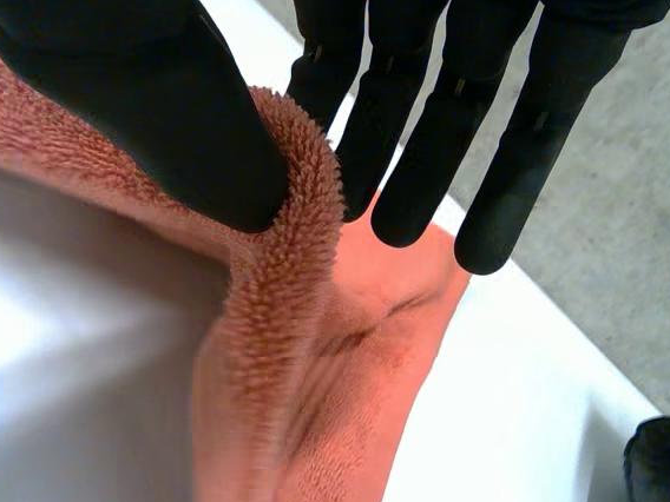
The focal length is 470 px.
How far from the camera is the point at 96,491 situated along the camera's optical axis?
5.51 inches

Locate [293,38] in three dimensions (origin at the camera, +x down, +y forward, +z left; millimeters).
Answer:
(-331, 726, 65)

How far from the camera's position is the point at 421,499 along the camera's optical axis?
0.215m

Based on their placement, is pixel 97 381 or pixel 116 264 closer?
pixel 97 381

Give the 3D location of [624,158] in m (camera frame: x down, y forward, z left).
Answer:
(-0.107, 0.531, -0.334)

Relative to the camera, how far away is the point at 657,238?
527 millimetres

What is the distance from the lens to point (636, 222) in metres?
0.535

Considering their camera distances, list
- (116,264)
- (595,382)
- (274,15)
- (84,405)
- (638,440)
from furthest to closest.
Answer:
(274,15) > (595,382) > (638,440) > (116,264) > (84,405)

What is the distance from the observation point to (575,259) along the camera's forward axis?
575 millimetres

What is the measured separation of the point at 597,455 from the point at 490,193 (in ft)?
1.097

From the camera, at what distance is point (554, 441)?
331 mm

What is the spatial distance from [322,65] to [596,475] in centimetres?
35.1

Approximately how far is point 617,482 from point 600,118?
394mm

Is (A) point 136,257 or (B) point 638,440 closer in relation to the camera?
(A) point 136,257

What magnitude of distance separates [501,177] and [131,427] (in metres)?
0.144

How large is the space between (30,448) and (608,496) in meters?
0.354

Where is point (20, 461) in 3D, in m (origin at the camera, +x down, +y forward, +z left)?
(0.062, 0.134, 0.092)

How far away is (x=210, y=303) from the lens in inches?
8.68

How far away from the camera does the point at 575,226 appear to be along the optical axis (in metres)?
0.569

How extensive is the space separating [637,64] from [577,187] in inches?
5.74

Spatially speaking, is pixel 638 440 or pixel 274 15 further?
pixel 274 15

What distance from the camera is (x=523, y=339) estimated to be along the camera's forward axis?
1.415 feet

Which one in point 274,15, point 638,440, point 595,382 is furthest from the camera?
point 274,15
